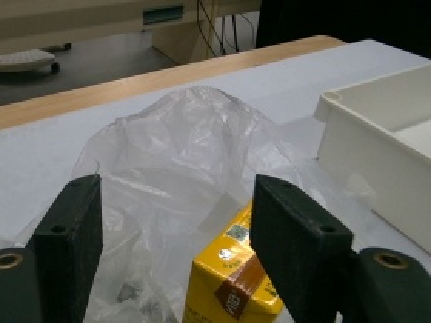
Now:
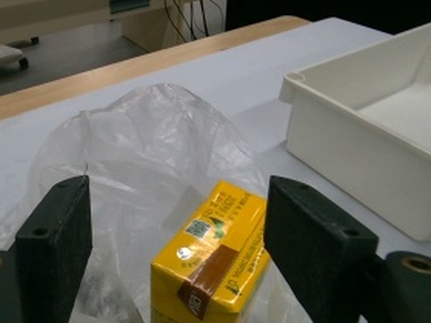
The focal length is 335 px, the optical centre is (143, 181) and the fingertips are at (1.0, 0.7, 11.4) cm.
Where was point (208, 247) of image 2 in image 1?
[248, 251]
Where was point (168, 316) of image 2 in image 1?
[202, 314]
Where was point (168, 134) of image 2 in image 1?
[203, 138]
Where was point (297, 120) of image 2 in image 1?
[331, 139]
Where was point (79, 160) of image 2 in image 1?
[116, 167]
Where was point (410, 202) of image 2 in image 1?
out of view
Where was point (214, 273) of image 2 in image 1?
[254, 274]
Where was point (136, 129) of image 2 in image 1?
[170, 134]
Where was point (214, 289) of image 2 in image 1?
[254, 290]
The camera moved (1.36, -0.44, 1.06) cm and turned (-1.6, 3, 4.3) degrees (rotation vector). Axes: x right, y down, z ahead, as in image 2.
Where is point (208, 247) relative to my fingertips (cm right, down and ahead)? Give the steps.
Match in image 1: (248, 251)
Lens distortion: small
Corrected for the turn = (248, 251) rotated by (1.6, -3, -4.3) degrees = (233, 233)
Parallax in x = 233 - 208 = 25 px
Pixels from centre = 233 - 143 = 90 px
Depth = (focal length * move right - pixels from centre * move ahead) / parallax = (335 * 1.36 - 90 * 1.06) / 25 = (455.6 - 95.4) / 25 = 360.2 / 25 = 14.4 cm
Right of the camera = (x - centre x) * depth / focal length = (208 - 143) * 14.4 / 335 = 2.8 cm
Down from the camera = (y - centre y) * depth / focal length = (247 - 181) * 14.4 / 335 = 2.8 cm
Offset = (right, down, depth) - fingertips = (2.8, 2.8, 14.4) - (1.0, 0.7, 11.4) = (1.8, 2.1, 3.0) cm
Would the fingertips close on that exact spot? no
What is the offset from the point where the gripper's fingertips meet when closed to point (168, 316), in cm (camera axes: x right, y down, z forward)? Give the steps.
Match in image 1: (202, 314)
Lens distortion: small
Corrected for the turn = (202, 314) rotated by (1.6, -3, -4.3) degrees = (193, 298)
Parallax in x = 193 - 168 = 25 px
Pixels from centre = 193 - 143 = 50 px
Depth = (focal length * move right - pixels from centre * move ahead) / parallax = (335 * 1.36 - 50 * 1.06) / 25 = (455.6 - 53) / 25 = 402.6 / 25 = 16.1 cm
Right of the camera = (x - centre x) * depth / focal length = (168 - 143) * 16.1 / 335 = 1.2 cm
Down from the camera = (y - centre y) * depth / focal length = (316 - 181) * 16.1 / 335 = 6.5 cm
Offset = (right, down, depth) - fingertips = (1.2, 6.5, 16.1) - (1.0, 0.7, 11.4) = (0.2, 5.8, 4.7) cm
Would the fingertips close on that exact spot? no
